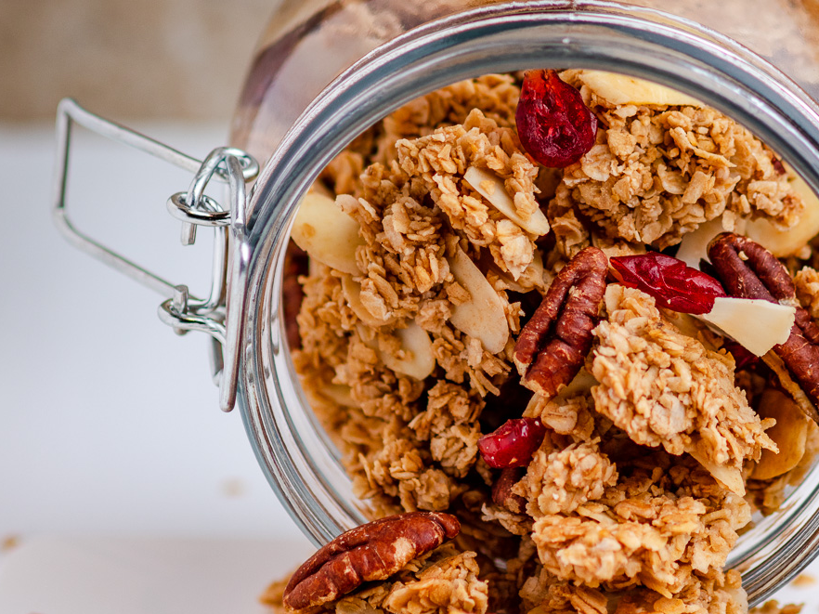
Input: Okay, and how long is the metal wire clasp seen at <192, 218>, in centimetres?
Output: The span of the metal wire clasp seen at <192, 218> along its longest direction is 5.3 centimetres.
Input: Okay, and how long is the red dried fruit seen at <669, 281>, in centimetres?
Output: The span of the red dried fruit seen at <669, 281> along its longest direction is 1.8 centimetres.
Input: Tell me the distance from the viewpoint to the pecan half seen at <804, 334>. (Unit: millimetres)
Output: The z-distance from the camera to the pecan half seen at <804, 334> is 266 millimetres.
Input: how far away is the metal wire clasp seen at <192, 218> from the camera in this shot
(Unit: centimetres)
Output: The camera sees the metal wire clasp seen at <192, 218> at a depth of 25.9 centimetres.
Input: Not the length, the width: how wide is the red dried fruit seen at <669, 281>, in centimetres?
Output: The real-world width of the red dried fruit seen at <669, 281> is close to 0.8 centimetres.
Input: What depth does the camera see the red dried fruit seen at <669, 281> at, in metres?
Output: The red dried fruit seen at <669, 281> sits 0.261 metres from the camera.
